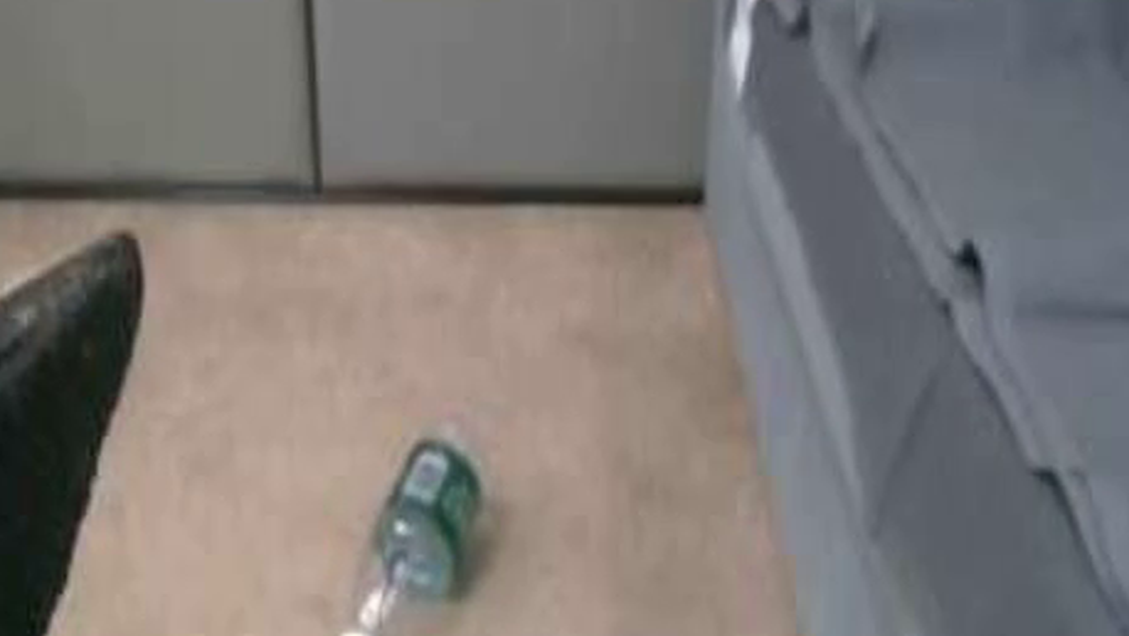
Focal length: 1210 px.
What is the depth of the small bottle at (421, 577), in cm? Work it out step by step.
Actual span ~ 6.6 cm
Opposite edges: (363, 558), (458, 590)
Span in pixels = sqrt((458 - 363)**2 + (590 - 558)**2) = 100 px
Depth = focal length * actual span / span in pixels = 1210 * 6.6 / 100 = 79.9 cm
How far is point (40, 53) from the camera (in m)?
1.20
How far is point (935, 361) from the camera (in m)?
0.47
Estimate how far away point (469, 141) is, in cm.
123.3
